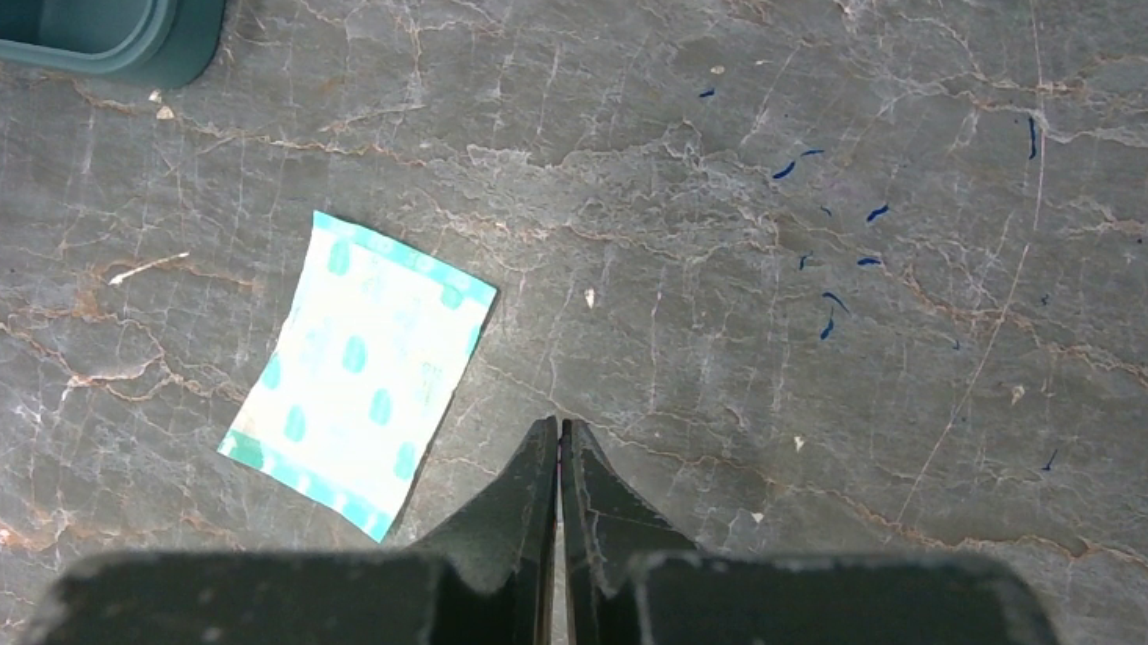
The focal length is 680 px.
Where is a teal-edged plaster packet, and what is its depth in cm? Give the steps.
Location: (335, 423)
Edge pixels: (299, 492), (409, 248)
Apparent size = sqrt((409 - 299)**2 + (492 - 248)**2) = 268 px
Physical size ~ 8.8 cm
Distance from the camera = focal length * physical size / apparent size = 680 * 8.8 / 268 = 22.3 cm
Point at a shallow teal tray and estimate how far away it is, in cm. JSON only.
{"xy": [13, 24], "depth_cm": 23.9}
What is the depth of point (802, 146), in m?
0.189
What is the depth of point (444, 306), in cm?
21.1
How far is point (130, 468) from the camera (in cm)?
23.6
